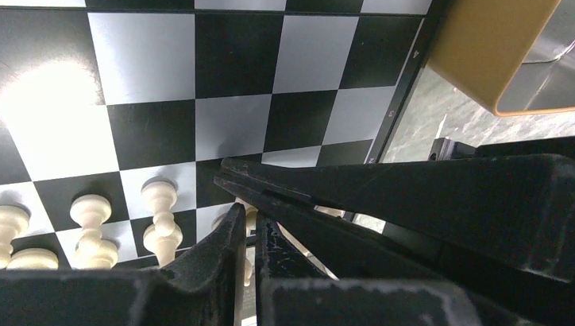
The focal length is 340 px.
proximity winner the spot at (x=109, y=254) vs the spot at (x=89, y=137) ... the spot at (x=89, y=137)
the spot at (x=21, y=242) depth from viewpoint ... 14 cm
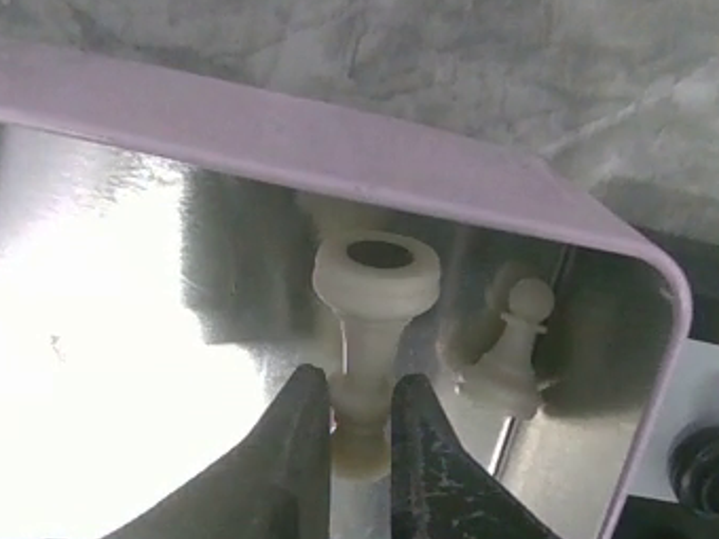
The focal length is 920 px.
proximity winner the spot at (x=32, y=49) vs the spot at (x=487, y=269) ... the spot at (x=32, y=49)
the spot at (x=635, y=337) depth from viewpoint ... 14 cm
